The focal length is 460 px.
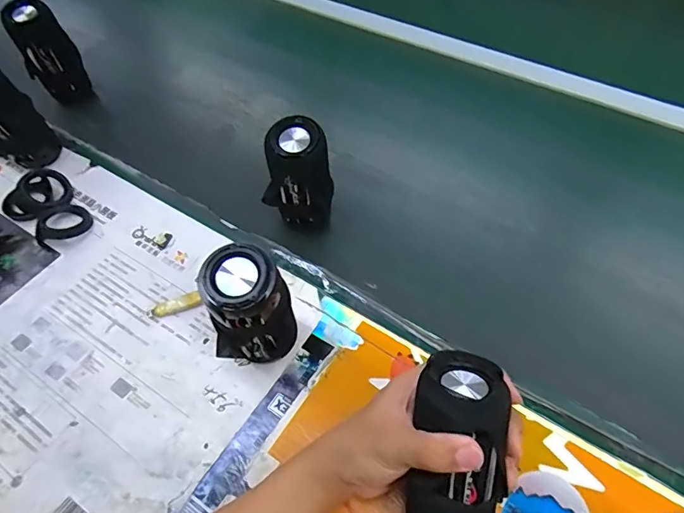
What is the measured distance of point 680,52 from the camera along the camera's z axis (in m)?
0.949

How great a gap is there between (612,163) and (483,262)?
0.552 m

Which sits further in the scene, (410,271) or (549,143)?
(549,143)

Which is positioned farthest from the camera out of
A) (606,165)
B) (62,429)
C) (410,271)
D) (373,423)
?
(606,165)

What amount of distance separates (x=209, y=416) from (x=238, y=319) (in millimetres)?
136

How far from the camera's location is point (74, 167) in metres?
0.650

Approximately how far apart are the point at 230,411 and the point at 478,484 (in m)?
0.240

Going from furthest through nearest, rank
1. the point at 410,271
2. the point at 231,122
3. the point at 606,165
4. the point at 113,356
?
the point at 606,165, the point at 231,122, the point at 410,271, the point at 113,356

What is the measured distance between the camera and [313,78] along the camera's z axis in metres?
1.260

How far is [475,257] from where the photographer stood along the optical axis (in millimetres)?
653

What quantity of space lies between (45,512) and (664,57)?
49.95 inches

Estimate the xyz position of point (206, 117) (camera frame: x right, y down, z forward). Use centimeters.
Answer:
(-21.9, -22.4, 74.7)

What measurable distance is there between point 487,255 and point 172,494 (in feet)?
1.571

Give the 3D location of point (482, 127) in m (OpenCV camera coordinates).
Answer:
(0.356, -0.326, 1.170)

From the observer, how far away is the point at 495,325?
658 millimetres

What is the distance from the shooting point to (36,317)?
20.38 inches

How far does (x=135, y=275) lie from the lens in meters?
0.550

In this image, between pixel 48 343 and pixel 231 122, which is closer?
pixel 48 343

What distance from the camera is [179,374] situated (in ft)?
1.554

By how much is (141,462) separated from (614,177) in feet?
3.399

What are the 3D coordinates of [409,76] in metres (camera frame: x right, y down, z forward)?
(0.178, -0.474, 1.213)

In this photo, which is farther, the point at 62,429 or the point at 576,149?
the point at 576,149

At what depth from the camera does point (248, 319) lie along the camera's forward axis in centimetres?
38.0
